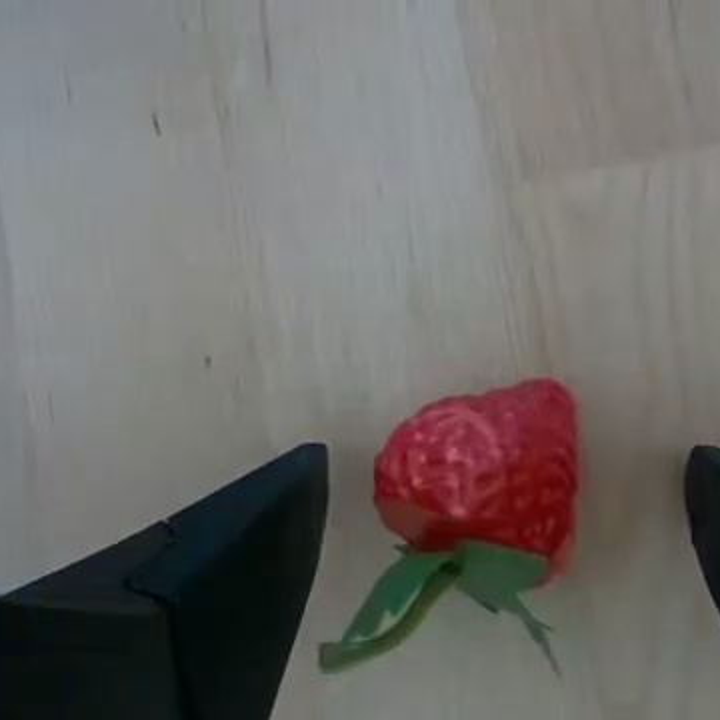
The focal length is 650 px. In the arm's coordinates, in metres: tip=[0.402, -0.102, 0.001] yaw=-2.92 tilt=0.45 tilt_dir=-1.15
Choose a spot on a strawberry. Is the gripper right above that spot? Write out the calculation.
Strawberry: at (475, 461)
Spot straight below the gripper: (503, 479)
Error right in the image ≈ -0.003 m
Error up in the image ≈ 0.004 m
Image right, in the arm's axes = (cos(yaw), sin(yaw)) = (cos(-2.92), sin(-2.92)) = (-0.976, -0.220)
Image up, in the arm's axes = (-sin(yaw), cos(yaw)) = (0.220, -0.976)
Move = error right * image right + error up * image up = -0.003 * (-0.976, -0.220) + 0.004 * (0.220, -0.976) = (0.004, -0.003) m
New position = tip + move = (0.402, -0.102) + (0.004, -0.003) = (0.406, -0.105) m
Length of the move = sqrt(0.004^2 + (-0.003)^2) = 0.005 m
Lined up (within 0.02 m)? 0.005 < 0.02, so yes
